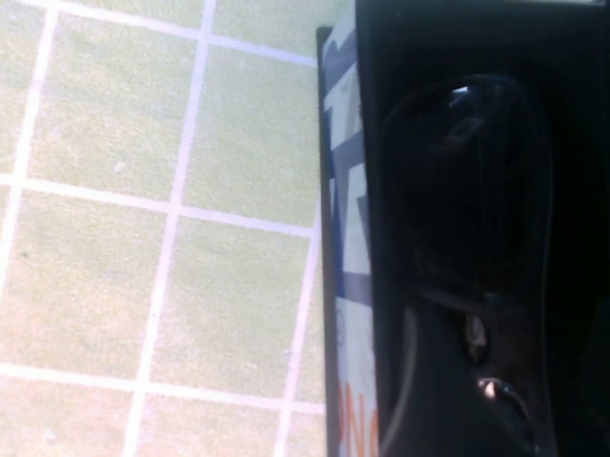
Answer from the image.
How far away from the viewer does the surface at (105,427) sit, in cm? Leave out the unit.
16
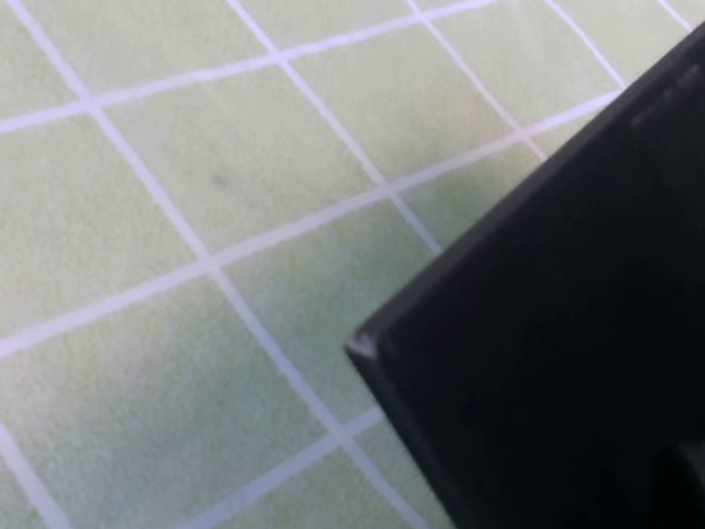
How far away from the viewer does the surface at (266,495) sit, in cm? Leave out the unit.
16
